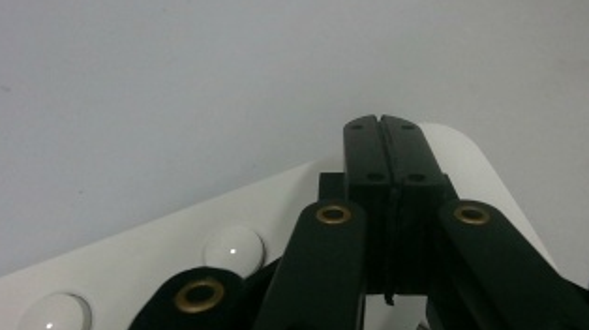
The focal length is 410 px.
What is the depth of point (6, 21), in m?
0.172
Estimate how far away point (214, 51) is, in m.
0.170
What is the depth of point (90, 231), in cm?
13.4
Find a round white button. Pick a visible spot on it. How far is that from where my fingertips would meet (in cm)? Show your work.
Where the fingertips would meet: at (387, 179), depth ≈ 11.2 cm
Round white button: at (53, 327), depth ≈ 9.3 cm
Ahead = object depth - fingertip depth = 9.3 - 11.2 = -1.9 cm
Right of the fingertips ≈ -7.8 cm
Down from the fingertips ≈ 3.3 cm
Distance = sqrt(ahead^2 + right^2 + down^2) = sqrt((-1.9)^2 + (-7.8)^2 + 3.3^2) = 8.7 cm
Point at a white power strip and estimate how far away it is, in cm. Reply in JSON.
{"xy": [111, 272], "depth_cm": 10.0}
